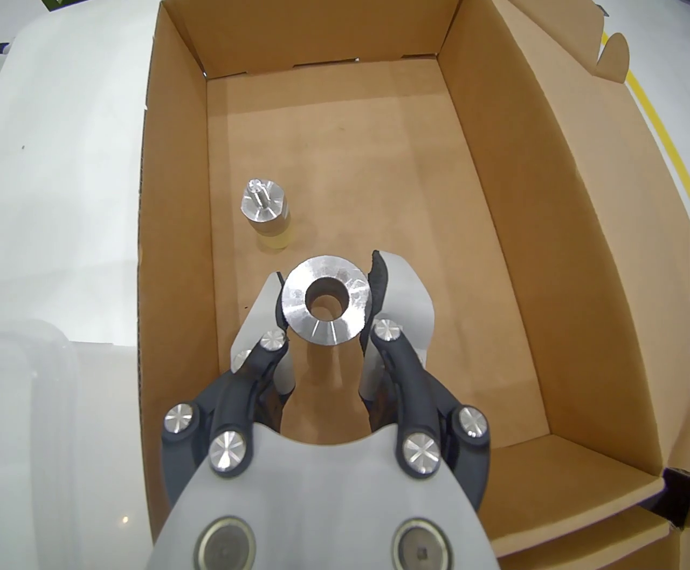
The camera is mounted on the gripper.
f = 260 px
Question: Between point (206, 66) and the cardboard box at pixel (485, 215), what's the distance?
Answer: They're about 9.7 inches apart.

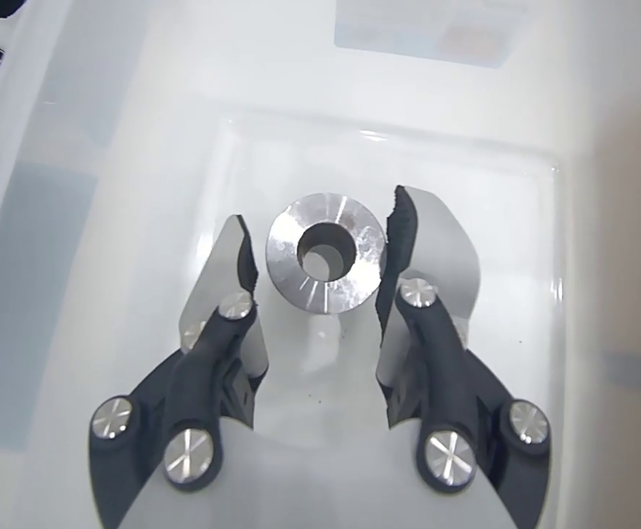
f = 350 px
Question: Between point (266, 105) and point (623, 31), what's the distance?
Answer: They're about 5.4 inches apart.

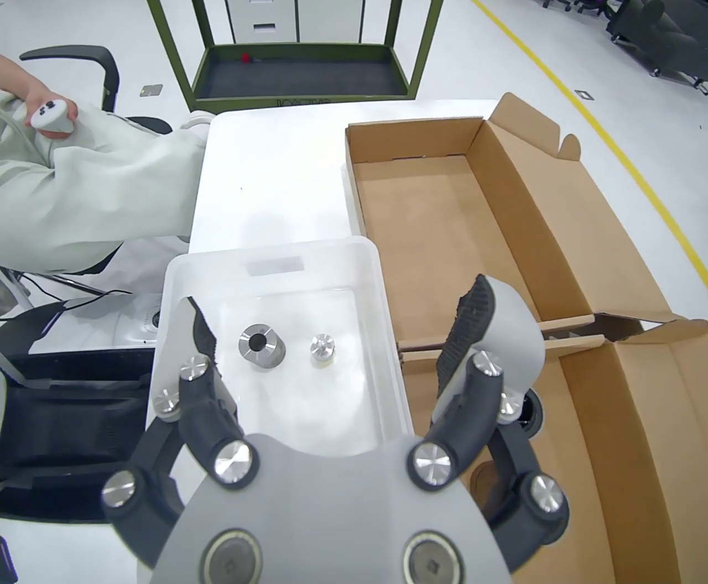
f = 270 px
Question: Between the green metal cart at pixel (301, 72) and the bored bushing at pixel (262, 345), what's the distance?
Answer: They're about 39.4 inches apart.

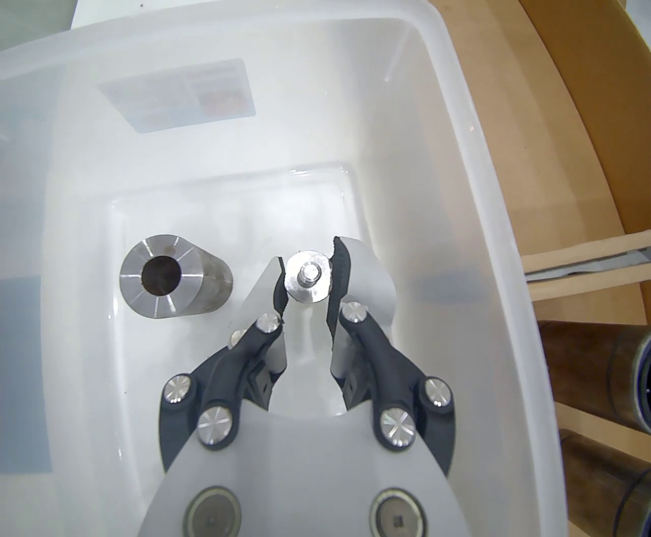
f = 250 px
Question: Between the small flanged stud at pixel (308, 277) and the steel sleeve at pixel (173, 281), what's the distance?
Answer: They're about 2.5 inches apart.

